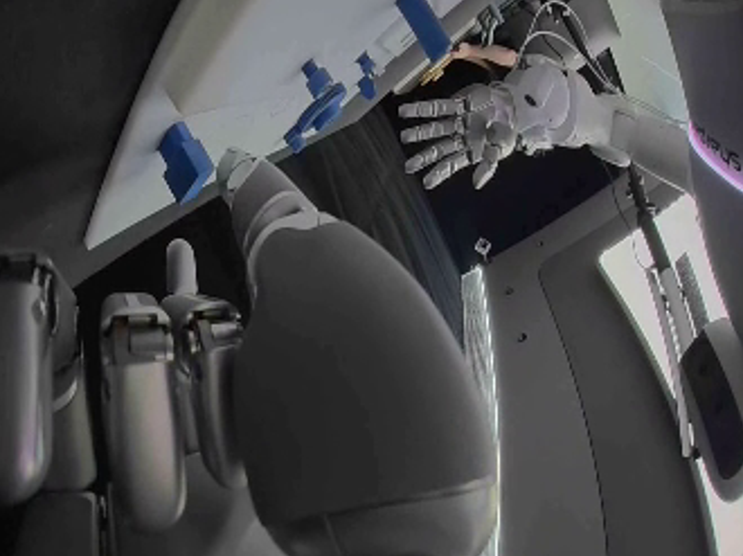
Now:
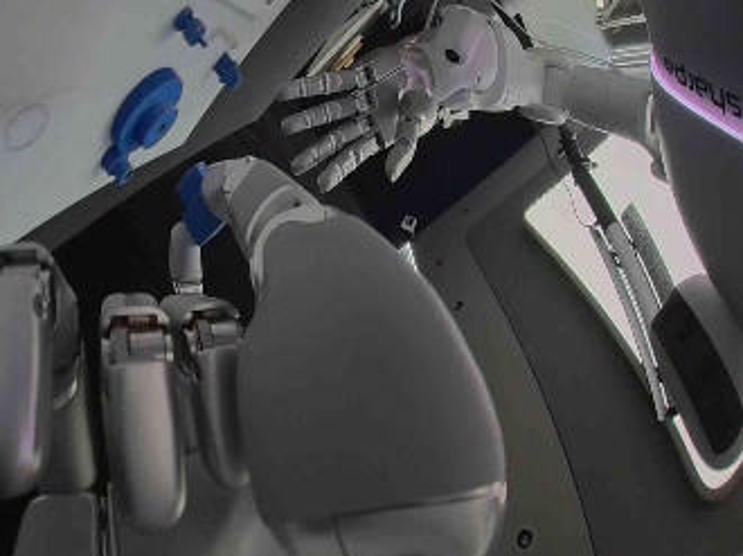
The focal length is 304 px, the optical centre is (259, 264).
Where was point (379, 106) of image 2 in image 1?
[472, 130]
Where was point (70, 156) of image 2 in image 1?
[280, 128]
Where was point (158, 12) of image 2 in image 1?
[355, 54]
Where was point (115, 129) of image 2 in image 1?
[306, 117]
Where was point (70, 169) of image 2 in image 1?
[274, 137]
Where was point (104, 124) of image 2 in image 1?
[301, 112]
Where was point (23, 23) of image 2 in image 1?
[333, 63]
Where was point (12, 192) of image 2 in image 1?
[252, 141]
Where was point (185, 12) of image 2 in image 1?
[364, 54]
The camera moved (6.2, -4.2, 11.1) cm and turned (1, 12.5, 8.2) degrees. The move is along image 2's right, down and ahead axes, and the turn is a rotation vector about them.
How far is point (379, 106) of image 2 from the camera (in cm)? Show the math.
In image 1: (472, 130)
Lens distortion: too large to triangulate
Estimated depth ≈ 31.9 cm
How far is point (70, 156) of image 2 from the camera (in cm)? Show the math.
In image 1: (280, 128)
Lens distortion: too large to triangulate
Estimated depth ≈ 16.3 cm
